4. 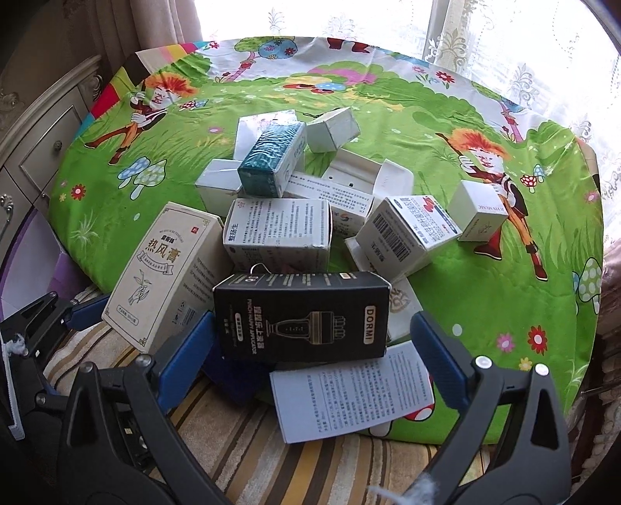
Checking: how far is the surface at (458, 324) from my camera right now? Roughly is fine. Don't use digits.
Fifteen centimetres

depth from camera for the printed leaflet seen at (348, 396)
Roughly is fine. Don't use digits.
Ten centimetres

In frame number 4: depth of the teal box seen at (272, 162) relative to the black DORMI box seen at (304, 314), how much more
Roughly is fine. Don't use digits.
Five centimetres

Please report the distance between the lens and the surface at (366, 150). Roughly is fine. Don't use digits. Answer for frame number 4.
Twenty-five centimetres

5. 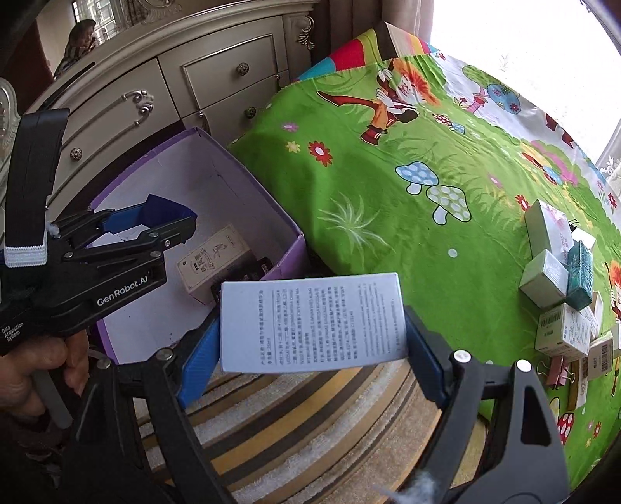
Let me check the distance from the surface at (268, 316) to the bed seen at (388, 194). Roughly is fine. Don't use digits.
Nineteen centimetres

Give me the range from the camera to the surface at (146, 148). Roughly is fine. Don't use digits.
Thirty-seven centimetres

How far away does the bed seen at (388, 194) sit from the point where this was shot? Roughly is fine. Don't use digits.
Twenty-three centimetres

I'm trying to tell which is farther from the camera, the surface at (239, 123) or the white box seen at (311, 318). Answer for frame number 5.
The surface at (239, 123)

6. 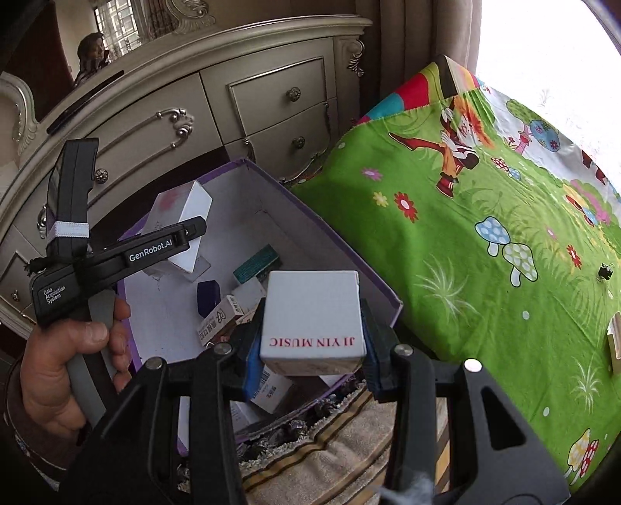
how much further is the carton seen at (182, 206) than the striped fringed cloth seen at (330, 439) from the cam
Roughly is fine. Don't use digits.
Seven centimetres

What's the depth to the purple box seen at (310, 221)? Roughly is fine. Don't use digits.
Twenty-six centimetres

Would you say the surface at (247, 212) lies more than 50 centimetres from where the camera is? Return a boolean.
False

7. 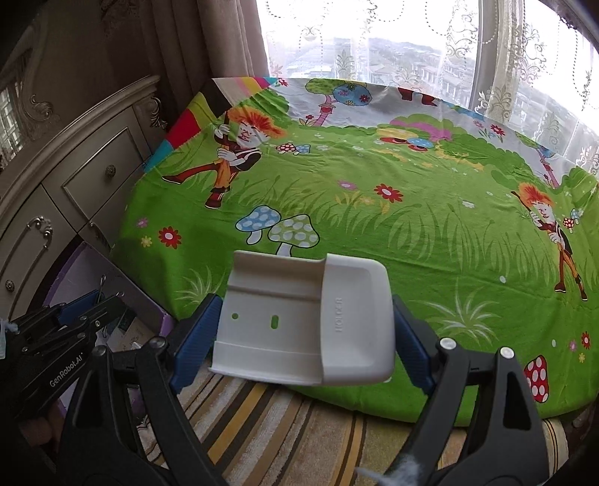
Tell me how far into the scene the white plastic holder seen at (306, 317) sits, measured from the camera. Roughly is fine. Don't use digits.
Eleven centimetres

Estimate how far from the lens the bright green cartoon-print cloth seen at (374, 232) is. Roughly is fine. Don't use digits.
Twenty-five centimetres

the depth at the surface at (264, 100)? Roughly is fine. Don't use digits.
Forty-six centimetres

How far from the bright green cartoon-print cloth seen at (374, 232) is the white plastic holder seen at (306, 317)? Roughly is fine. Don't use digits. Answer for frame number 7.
Seventeen centimetres

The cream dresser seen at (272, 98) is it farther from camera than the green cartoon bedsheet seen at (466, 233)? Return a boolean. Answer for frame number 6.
True

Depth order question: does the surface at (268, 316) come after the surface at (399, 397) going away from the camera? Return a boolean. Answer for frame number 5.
False

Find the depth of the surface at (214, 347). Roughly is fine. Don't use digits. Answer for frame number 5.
Nine centimetres

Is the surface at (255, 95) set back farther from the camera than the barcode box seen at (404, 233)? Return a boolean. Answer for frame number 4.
True

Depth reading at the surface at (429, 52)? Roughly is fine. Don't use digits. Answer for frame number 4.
Forty centimetres

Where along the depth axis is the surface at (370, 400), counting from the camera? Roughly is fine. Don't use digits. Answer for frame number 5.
Thirteen centimetres

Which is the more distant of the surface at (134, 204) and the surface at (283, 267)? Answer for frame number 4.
The surface at (134, 204)

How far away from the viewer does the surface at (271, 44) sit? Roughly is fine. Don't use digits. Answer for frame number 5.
Thirty-eight centimetres

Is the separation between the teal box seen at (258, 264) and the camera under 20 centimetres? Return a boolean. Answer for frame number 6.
False

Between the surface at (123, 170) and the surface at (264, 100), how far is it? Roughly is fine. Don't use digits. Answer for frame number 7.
Thirty-seven centimetres

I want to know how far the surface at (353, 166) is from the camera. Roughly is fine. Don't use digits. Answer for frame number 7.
Thirty-four centimetres

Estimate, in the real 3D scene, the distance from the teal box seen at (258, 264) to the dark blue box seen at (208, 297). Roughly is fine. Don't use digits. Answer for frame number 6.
Nine centimetres

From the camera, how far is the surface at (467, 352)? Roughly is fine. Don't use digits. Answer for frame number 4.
Seven centimetres

